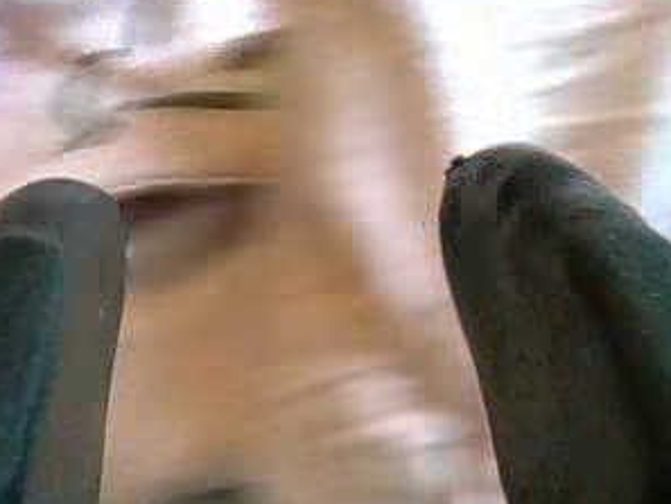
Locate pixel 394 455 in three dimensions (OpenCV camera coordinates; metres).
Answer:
(0.012, 0.043, 0.187)

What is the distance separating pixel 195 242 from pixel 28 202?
155mm

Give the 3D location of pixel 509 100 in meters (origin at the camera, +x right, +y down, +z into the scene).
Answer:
(0.035, -0.030, 0.188)

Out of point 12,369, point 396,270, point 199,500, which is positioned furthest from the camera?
point 199,500

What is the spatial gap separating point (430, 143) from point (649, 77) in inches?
1.96

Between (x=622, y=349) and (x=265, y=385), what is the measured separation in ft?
0.515

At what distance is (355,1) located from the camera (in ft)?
0.632

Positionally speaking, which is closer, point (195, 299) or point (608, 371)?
point (608, 371)

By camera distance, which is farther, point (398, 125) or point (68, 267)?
point (398, 125)

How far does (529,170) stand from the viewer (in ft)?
0.293

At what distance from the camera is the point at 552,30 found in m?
0.193

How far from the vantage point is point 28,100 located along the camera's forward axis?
0.305 meters

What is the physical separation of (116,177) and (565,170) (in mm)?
186

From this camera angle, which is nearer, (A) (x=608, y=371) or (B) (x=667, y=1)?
(A) (x=608, y=371)

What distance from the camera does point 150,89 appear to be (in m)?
0.291

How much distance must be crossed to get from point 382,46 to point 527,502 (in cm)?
12.6

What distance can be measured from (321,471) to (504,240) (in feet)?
0.410

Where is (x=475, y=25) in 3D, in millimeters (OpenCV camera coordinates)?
(28, -45, 189)

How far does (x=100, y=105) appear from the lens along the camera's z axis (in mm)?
295

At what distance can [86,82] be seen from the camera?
30.4cm

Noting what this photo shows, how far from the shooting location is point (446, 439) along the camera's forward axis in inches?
7.11

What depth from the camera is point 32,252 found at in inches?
2.79

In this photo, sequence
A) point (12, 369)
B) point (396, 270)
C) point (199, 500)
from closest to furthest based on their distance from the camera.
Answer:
point (12, 369) < point (396, 270) < point (199, 500)
